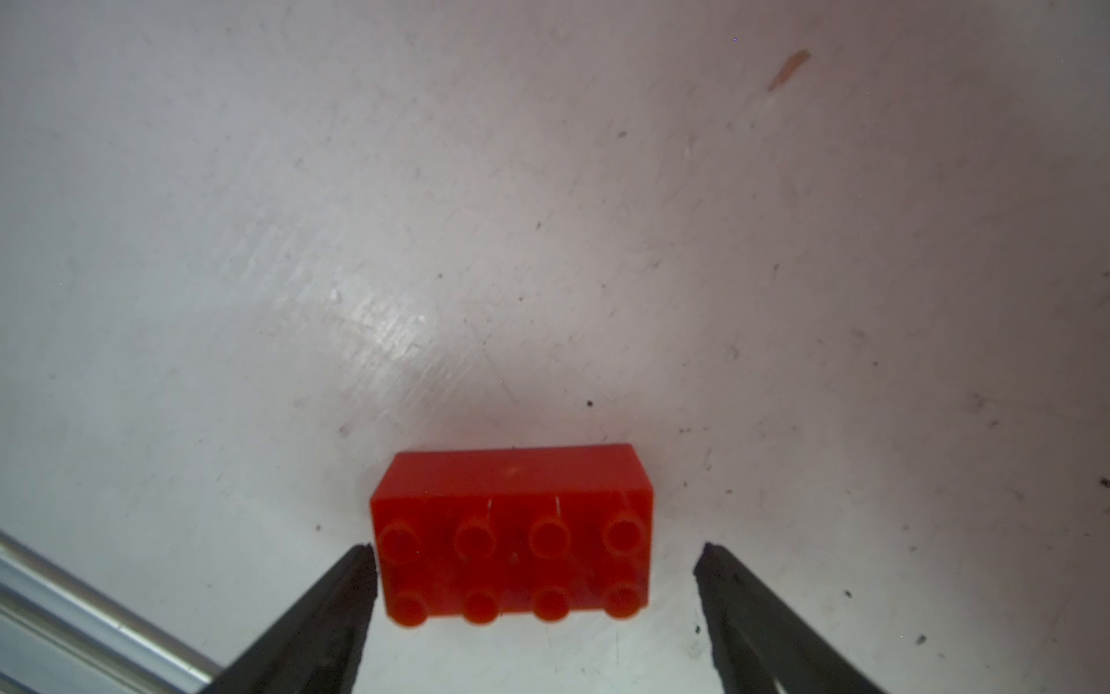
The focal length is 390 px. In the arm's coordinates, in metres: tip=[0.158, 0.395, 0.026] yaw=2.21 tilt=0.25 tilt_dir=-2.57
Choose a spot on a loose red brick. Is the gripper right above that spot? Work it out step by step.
Loose red brick: pixel (511, 480)
Spot straight below the gripper: (542, 569)
Error right in the picture ≈ -0.007 m
Error up in the picture ≈ 0.022 m
Picture right, in the arm's axes = (cos(yaw), sin(yaw)) = (cos(2.21), sin(2.21)) = (-0.597, 0.803)
Picture up, in the arm's axes = (-sin(yaw), cos(yaw)) = (-0.803, -0.597)
Move = error right · picture right + error up · picture up = -0.007 · (-0.597, 0.803) + 0.022 · (-0.803, -0.597) = (-0.013, -0.019) m
Goal = tip + move = (0.158, 0.395) + (-0.013, -0.019) = (0.145, 0.376) m
Length of the move = √((-0.013)² + (-0.019)²) = 0.023 m
Lined up (within 0.02 m)? 0.023 ≥ 0.02, so no
